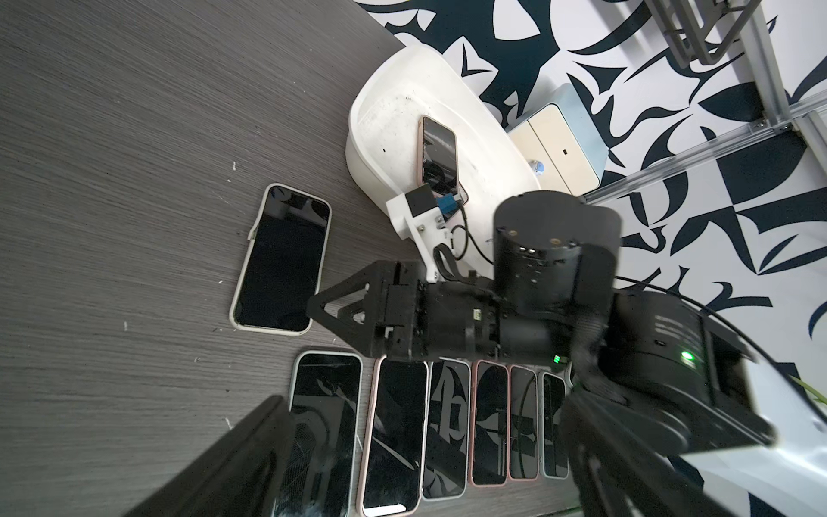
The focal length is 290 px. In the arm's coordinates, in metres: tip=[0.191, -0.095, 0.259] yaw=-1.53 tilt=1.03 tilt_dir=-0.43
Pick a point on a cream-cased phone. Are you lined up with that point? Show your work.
Cream-cased phone: at (282, 260)
Going straight down, the gripper lands at: (267, 391)
Gap right in the image ≈ -0.008 m, ignoring height (the point only appears right of the landing spot because of the viewpoint)
Gap up in the image ≈ 0.122 m
Image right, in the arm's axes = (cos(yaw), sin(yaw)) = (cos(-1.53), sin(-1.53)) = (0.041, -0.999)
Image up, in the arm's axes = (-sin(yaw), cos(yaw)) = (0.999, 0.041)
Move = gap right × image right + gap up × image up = -0.008 × (0.041, -0.999) + 0.122 × (0.999, 0.041) = (0.122, 0.013) m
Target = tip + move = (0.191, -0.095) + (0.122, 0.013) = (0.313, -0.082) m
Length of the move = √(0.122² + 0.013²) = 0.123 m
Lined up (within 0.02 m)? 0.123 ≥ 0.02, so no
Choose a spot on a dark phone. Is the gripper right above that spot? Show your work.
Dark phone: at (438, 155)
Going straight down, the gripper lands at: (267, 391)
Gap right in the image ≈ 0.195 m
Gap up in the image ≈ 0.336 m
Image right, in the arm's axes = (cos(yaw), sin(yaw)) = (cos(-1.53), sin(-1.53)) = (0.041, -0.999)
Image up, in the arm's axes = (-sin(yaw), cos(yaw)) = (0.999, 0.041)
Move = gap right × image right + gap up × image up = 0.195 × (0.041, -0.999) + 0.336 × (0.999, 0.041) = (0.344, -0.181) m
Target = tip + move = (0.191, -0.095) + (0.344, -0.181) = (0.535, -0.276) m
Length of the move = √(0.344² + (-0.181)²) = 0.389 m
Lined up (within 0.02 m)? 0.389 ≥ 0.02, so no
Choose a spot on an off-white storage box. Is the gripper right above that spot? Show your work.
Off-white storage box: at (381, 122)
Going straight down, the gripper lands at: (267, 391)
Gap right in the image ≈ 0.097 m
Gap up in the image ≈ 0.366 m
Image right, in the arm's axes = (cos(yaw), sin(yaw)) = (cos(-1.53), sin(-1.53)) = (0.041, -0.999)
Image up, in the arm's axes = (-sin(yaw), cos(yaw)) = (0.999, 0.041)
Move = gap right × image right + gap up × image up = 0.097 × (0.041, -0.999) + 0.366 × (0.999, 0.041) = (0.370, -0.082) m
Target = tip + move = (0.191, -0.095) + (0.370, -0.082) = (0.561, -0.177) m
Length of the move = √(0.370² + (-0.082)²) = 0.379 m
Lined up (within 0.02 m)? 0.379 ≥ 0.02, so no
